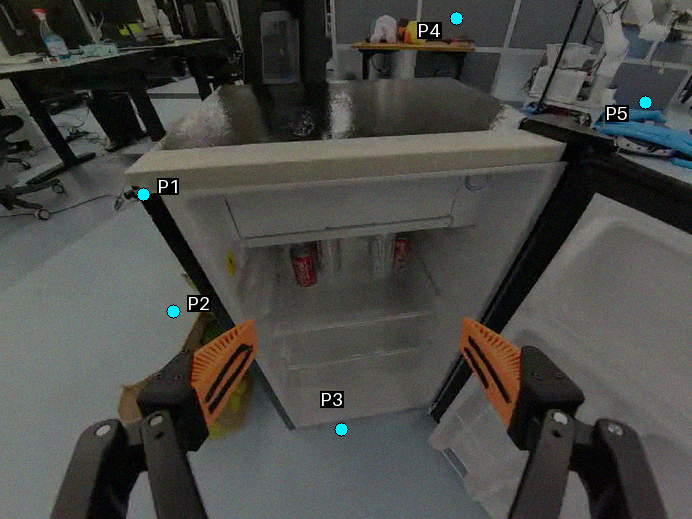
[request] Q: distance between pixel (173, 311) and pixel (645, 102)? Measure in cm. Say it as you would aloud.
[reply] four hundred twenty-three centimetres
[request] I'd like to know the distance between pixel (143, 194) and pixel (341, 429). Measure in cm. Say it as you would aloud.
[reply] seventy-eight centimetres
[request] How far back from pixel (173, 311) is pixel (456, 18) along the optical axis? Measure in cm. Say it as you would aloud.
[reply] one hundred seventeen centimetres
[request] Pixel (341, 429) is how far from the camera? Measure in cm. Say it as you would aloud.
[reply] seventy-six centimetres
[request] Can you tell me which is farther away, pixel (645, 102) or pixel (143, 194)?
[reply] pixel (645, 102)
